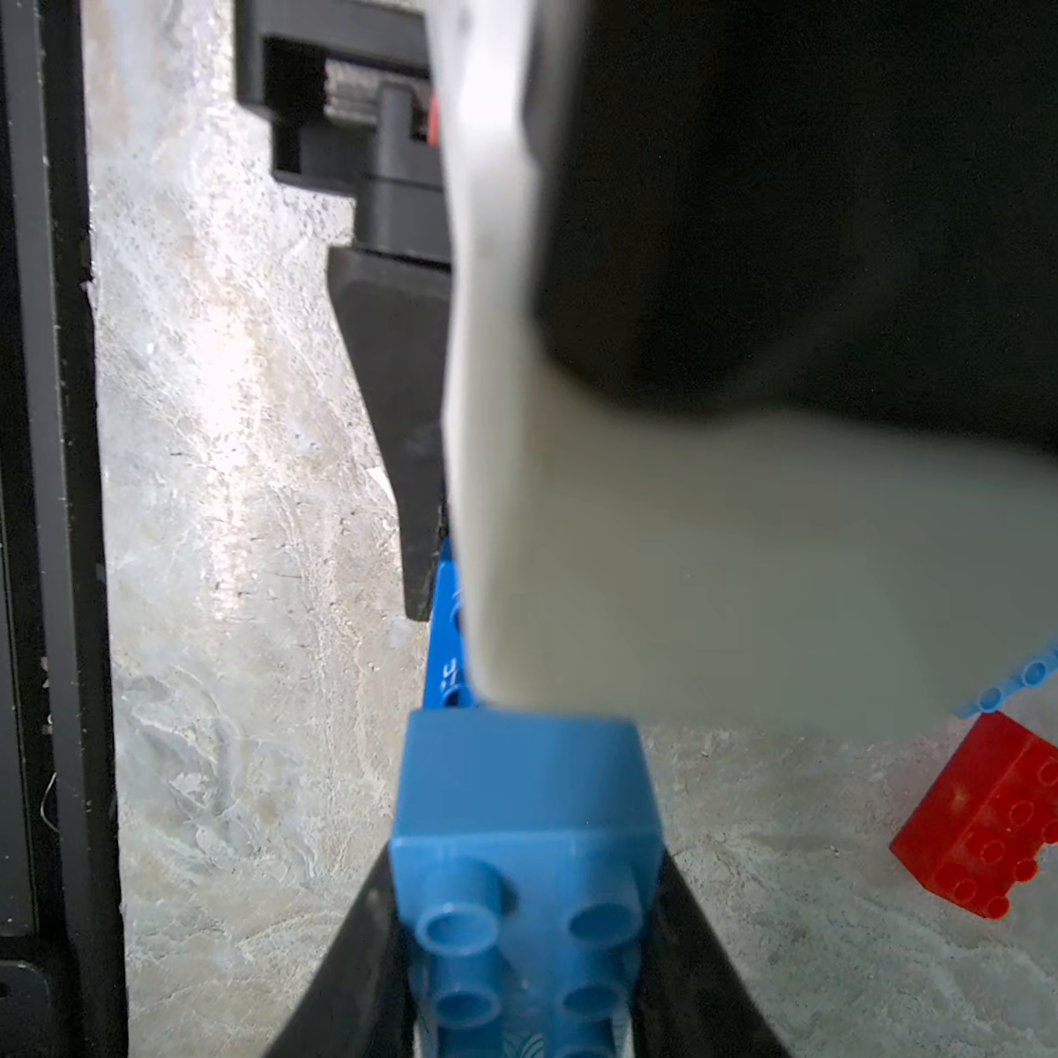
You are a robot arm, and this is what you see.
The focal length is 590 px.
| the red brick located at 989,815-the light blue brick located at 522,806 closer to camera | light blue brick |
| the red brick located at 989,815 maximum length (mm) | 63 |
